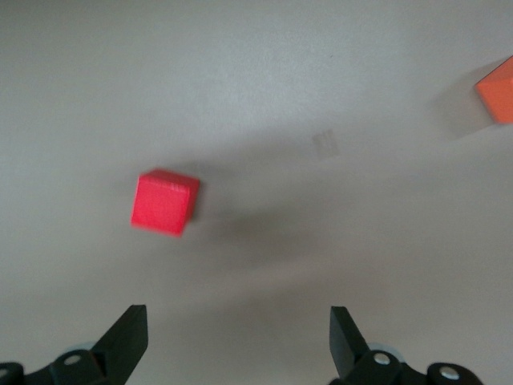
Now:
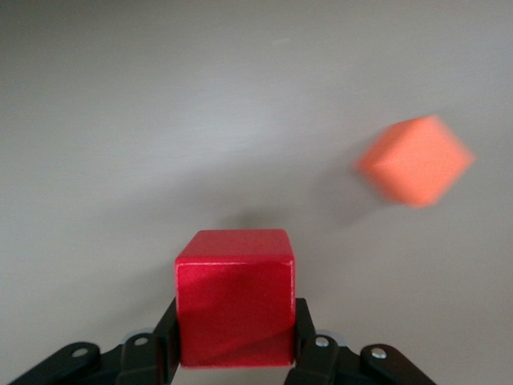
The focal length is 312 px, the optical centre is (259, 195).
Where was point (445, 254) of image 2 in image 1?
out of view
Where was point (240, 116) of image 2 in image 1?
[383, 27]
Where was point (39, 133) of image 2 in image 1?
[217, 15]
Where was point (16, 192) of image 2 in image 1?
[190, 64]
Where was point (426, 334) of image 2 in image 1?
[487, 242]
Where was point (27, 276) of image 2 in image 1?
[187, 135]
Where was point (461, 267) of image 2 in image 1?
out of view
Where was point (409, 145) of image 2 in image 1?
out of view
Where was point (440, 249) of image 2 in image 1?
out of view
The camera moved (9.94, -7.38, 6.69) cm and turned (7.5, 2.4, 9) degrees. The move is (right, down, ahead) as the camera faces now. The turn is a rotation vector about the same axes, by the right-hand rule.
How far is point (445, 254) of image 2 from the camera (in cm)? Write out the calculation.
Match in image 1: out of view, so can't triangulate
Depth ≈ 28.8 cm
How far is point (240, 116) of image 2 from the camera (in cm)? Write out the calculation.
Match in image 1: (383, 27)
Lens distortion: small
Corrected for the turn = (383, 27) rotated by (-7.5, -2.4, -9) degrees = (339, 64)
Disparity in x = 339 - 240 = 99 px
Pixels from centre = 339 - 259 = 80 px
Depth = (focal length * move right - pixels from centre * move ahead) / disparity = (312 * 9.94 - 80 * 6.69) / 99 = (3101.28 - 535.2) / 99 = 2566.08 / 99 = 25.9 cm
